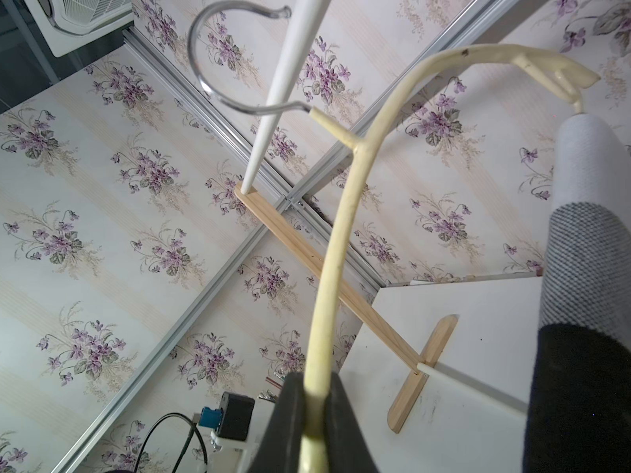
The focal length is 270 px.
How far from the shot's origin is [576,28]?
289 mm

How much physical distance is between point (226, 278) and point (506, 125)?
605 mm

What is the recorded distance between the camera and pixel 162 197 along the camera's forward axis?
63.6 centimetres

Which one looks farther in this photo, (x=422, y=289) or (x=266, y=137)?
(x=422, y=289)

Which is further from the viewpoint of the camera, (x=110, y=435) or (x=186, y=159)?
(x=186, y=159)

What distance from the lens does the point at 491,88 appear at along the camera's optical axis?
1.199ft

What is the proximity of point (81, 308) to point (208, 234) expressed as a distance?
0.948 ft

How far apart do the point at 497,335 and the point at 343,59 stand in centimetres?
49.9

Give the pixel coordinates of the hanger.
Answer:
(336, 245)

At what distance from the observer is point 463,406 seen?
419 mm

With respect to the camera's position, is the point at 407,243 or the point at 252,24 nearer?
the point at 252,24

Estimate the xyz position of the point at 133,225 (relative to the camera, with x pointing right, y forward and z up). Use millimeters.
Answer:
(-422, 599, 24)

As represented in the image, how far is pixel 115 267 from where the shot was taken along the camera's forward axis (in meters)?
0.570

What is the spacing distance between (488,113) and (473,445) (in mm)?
436

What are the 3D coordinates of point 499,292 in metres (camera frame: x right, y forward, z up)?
(0.342, 0.509, -0.097)

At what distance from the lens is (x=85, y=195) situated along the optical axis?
1.862ft

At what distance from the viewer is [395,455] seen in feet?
1.468

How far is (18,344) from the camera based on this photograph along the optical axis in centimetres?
48.0
